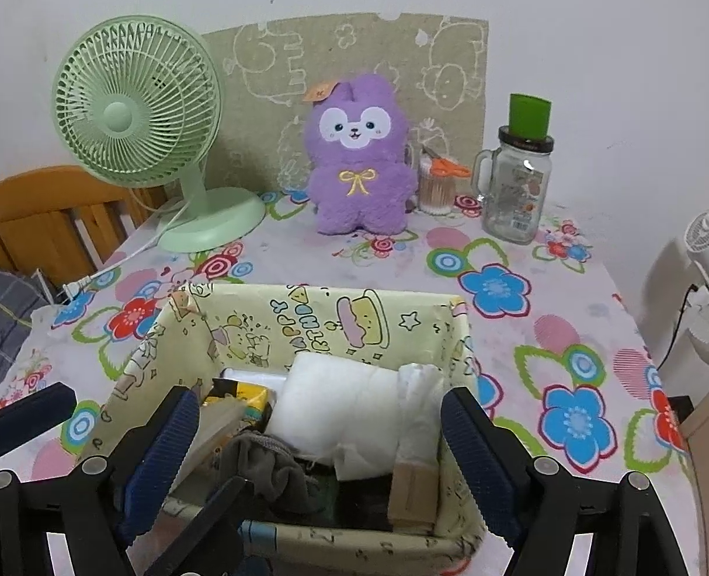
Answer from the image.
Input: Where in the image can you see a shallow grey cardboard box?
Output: not visible
